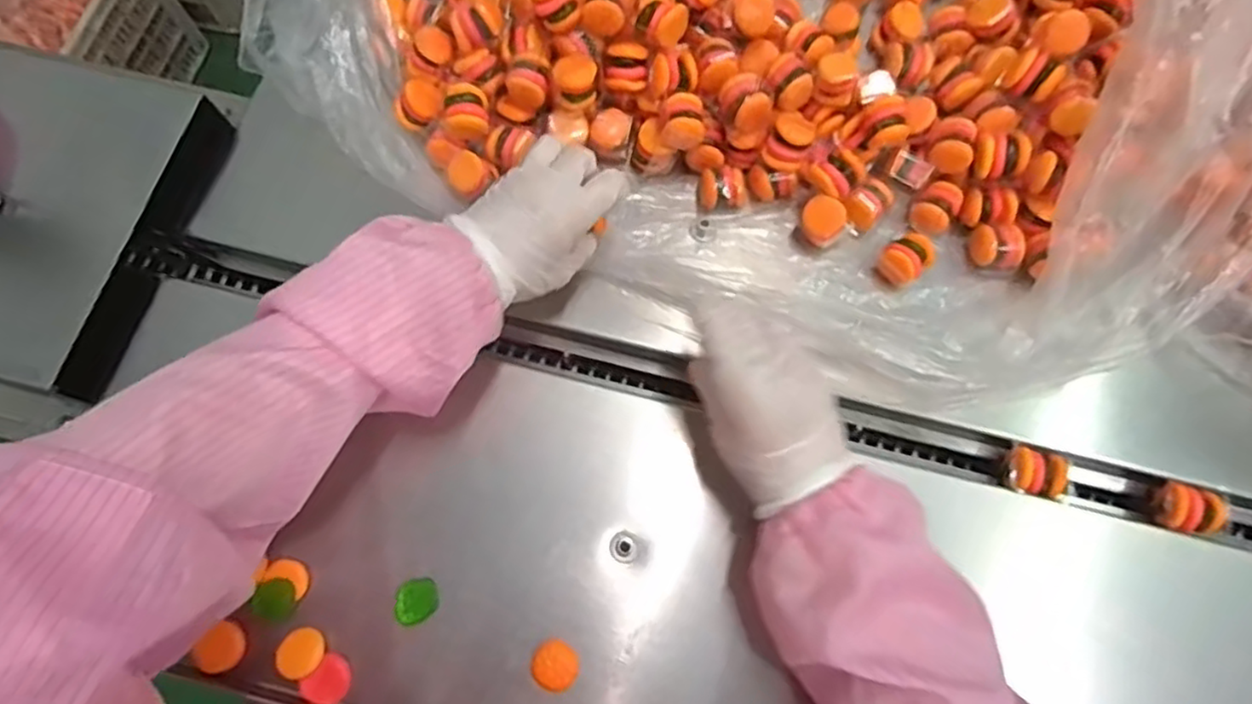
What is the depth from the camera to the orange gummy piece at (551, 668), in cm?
41.8
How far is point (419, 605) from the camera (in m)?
0.418
